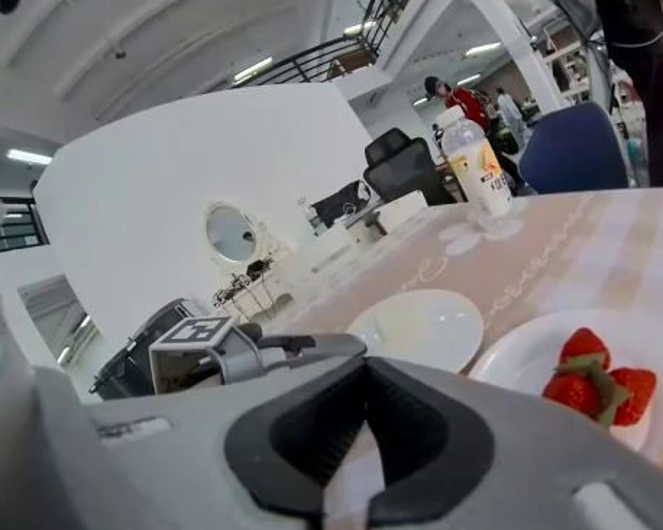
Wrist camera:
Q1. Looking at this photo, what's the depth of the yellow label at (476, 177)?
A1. Maybe 0.25 meters.

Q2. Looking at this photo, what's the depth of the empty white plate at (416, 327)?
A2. Maybe 0.24 meters.

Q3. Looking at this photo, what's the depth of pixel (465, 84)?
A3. Maybe 3.49 meters.

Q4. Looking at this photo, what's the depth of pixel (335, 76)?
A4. Maybe 3.30 meters.

